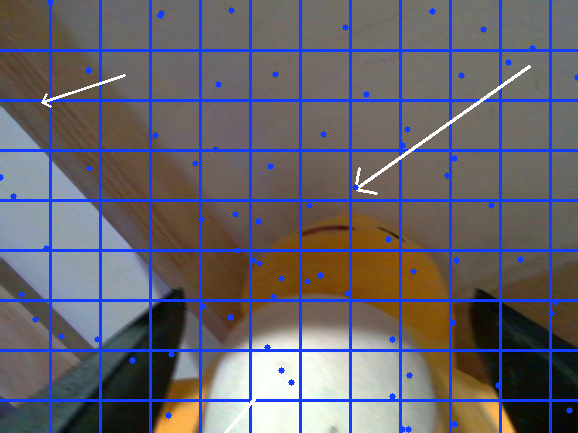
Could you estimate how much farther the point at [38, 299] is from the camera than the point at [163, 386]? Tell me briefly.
Just about 0.32 m.
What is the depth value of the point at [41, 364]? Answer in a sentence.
The depth is 0.38 m.
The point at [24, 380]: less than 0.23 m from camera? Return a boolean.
False
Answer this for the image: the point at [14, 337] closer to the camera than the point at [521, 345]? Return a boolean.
False
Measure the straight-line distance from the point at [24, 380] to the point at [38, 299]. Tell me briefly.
Estimated: 0.08 m.
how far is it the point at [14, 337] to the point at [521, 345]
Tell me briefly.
Somewhere around 0.46 m.
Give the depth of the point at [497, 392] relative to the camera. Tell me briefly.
About 0.09 m.
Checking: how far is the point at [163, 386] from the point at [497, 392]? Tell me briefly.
0.08 m
